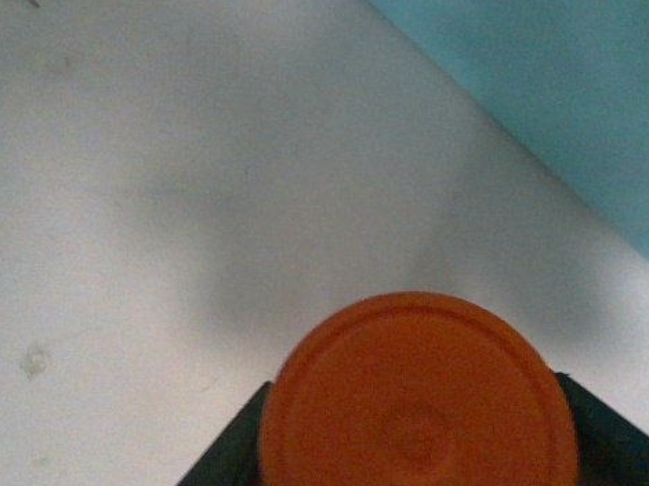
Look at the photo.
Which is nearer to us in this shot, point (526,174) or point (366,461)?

point (366,461)

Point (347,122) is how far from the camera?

196 mm

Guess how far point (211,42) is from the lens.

209 mm

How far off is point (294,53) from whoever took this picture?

206 mm

